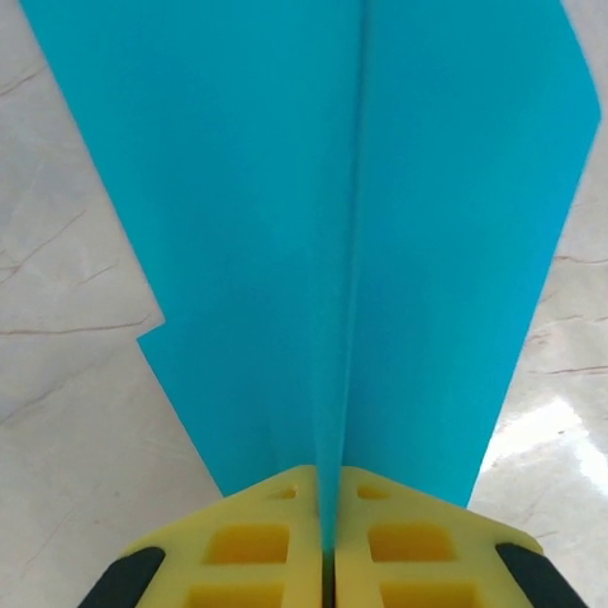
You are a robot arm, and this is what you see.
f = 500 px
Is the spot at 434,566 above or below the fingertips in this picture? below
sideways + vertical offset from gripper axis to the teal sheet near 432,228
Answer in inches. right 0.8, up 1.7
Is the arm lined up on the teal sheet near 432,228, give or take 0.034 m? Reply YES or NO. NO
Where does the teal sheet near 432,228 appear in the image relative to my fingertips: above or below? above
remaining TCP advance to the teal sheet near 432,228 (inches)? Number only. 1.0
